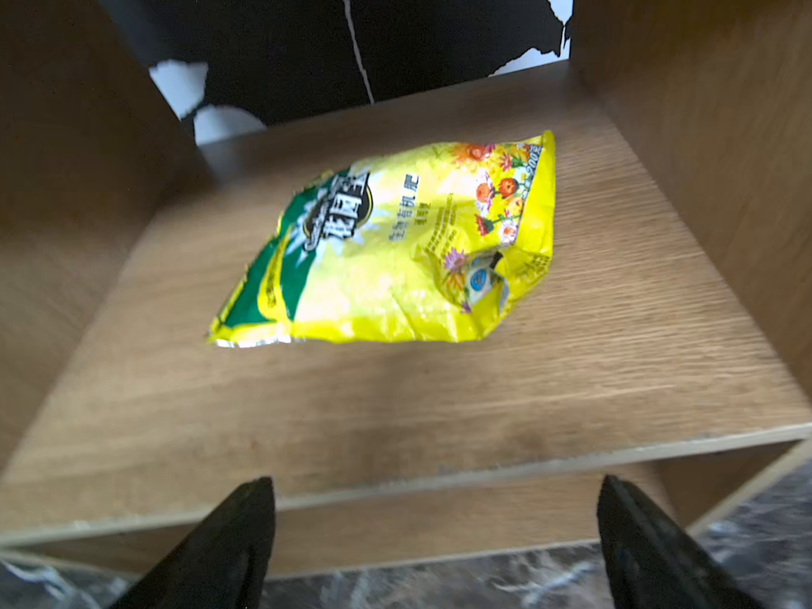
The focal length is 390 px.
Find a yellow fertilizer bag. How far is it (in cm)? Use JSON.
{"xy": [410, 246], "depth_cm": 16.3}
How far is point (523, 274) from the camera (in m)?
0.161
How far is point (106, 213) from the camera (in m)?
0.229
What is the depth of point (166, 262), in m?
0.230
